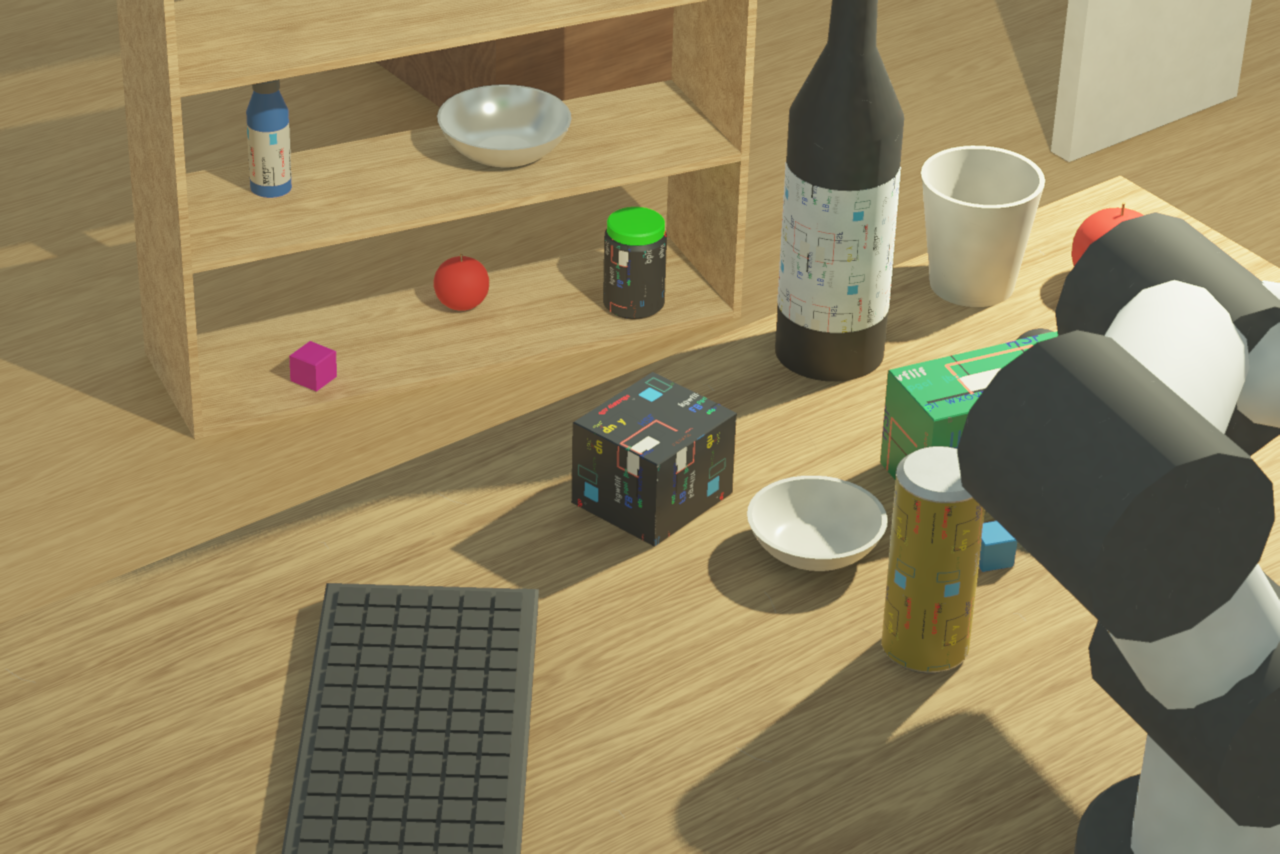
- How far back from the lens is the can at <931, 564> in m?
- 1.77 meters
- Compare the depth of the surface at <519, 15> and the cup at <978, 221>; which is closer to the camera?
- The cup at <978, 221>
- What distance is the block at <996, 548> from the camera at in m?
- 1.90 meters
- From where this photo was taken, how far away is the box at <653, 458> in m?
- 1.89 meters
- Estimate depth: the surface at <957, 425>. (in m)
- 1.92 meters
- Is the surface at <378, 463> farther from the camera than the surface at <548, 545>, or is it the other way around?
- The surface at <378, 463>
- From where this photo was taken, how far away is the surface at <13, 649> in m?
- 1.82 meters
